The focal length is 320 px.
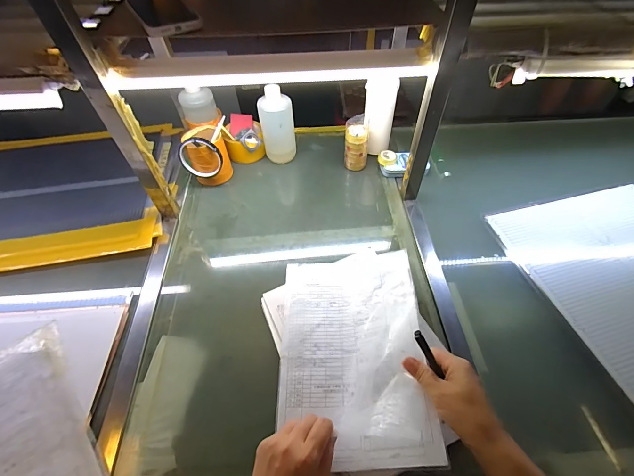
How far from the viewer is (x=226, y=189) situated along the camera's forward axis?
0.72 metres

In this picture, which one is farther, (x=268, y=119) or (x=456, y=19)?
(x=268, y=119)

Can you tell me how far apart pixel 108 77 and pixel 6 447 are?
501 millimetres

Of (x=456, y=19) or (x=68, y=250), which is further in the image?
(x=68, y=250)

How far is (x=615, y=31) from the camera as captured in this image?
0.42 meters

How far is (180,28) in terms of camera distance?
17.87 inches

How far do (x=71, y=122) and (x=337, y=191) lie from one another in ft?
3.31

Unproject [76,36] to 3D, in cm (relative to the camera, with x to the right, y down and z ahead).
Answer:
(-29.5, -24.6, 39.7)

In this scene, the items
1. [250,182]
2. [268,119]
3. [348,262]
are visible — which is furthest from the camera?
[250,182]

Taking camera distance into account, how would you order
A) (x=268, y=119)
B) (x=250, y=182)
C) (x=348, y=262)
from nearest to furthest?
(x=348, y=262) → (x=268, y=119) → (x=250, y=182)

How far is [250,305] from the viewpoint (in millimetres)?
527

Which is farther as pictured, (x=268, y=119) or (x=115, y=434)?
(x=268, y=119)

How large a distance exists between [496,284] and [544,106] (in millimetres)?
1349

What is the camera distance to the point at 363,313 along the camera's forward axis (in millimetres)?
493

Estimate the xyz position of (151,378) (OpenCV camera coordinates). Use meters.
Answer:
(-0.242, 0.206, 0.465)

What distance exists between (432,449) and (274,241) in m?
0.41

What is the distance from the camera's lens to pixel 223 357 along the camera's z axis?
1.591 ft

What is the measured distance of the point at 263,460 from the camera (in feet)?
1.10

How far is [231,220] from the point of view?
64.9 cm

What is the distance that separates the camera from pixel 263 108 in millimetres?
657

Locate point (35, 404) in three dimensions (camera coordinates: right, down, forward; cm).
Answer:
(-38.0, 22.5, 43.1)

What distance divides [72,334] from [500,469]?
0.59 m

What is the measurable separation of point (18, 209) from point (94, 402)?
0.44 m
